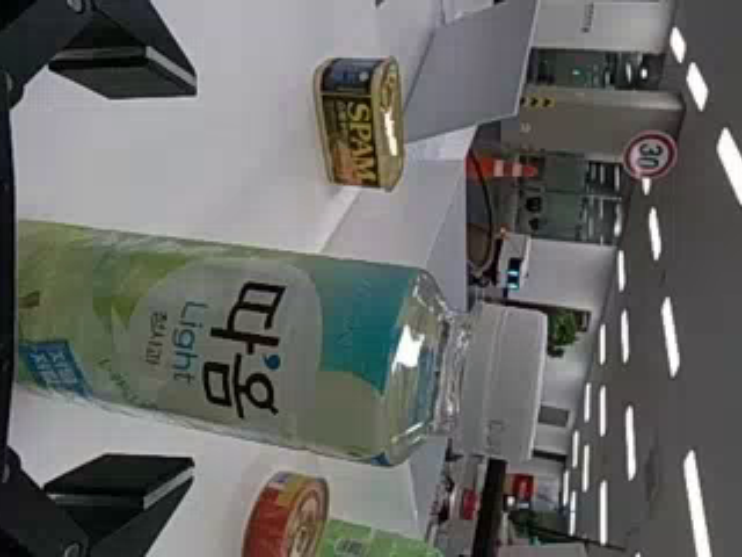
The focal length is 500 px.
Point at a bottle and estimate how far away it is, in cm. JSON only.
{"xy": [284, 349], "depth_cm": 12.2}
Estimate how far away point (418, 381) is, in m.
0.129
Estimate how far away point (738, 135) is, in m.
4.944
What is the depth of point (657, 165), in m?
4.645
